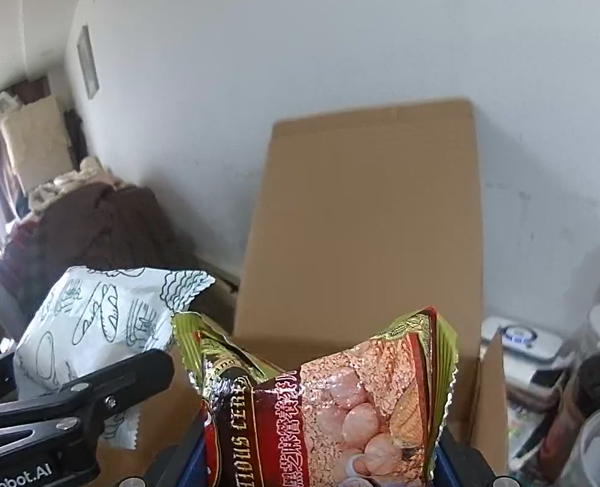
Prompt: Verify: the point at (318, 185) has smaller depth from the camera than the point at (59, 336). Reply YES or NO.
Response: NO.

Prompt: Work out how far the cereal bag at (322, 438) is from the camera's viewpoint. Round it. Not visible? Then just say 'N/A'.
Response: Roughly 8 centimeters.

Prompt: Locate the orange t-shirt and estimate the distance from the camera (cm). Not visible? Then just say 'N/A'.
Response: N/A

